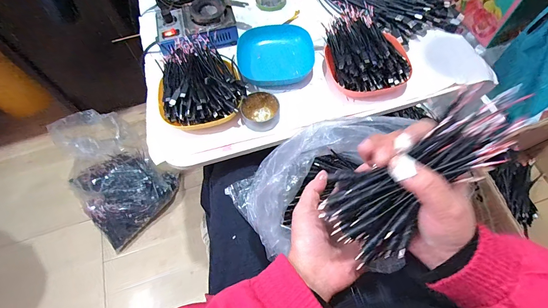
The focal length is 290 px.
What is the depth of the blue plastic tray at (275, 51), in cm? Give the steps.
Edge pixels: (236, 55), (315, 55)
Physical size ≈ 14.7 cm
Size in pixels = 315 - 236 = 79 px
Distance from the camera = focal length * physical size / size in pixels = 290 * 14.7 / 79 = 54.0 cm
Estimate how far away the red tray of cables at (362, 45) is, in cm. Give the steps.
Edge pixels: (368, 5), (368, 97)
Physical size ≈ 16.1 cm
Size in pixels = 97 - 5 = 92 px
Distance from the camera = focal length * physical size / size in pixels = 290 * 16.1 / 92 = 50.8 cm
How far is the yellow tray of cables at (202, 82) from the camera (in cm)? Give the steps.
Edge pixels: (201, 35), (201, 129)
Physical size ≈ 15.9 cm
Size in pixels = 129 - 35 = 94 px
Distance from the camera = focal length * physical size / size in pixels = 290 * 15.9 / 94 = 49.1 cm
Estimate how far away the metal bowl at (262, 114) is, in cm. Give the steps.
Edge pixels: (239, 111), (279, 111)
Physical size ≈ 6.7 cm
Size in pixels = 279 - 239 = 40 px
Distance from the camera = focal length * physical size / size in pixels = 290 * 6.7 / 40 = 48.6 cm
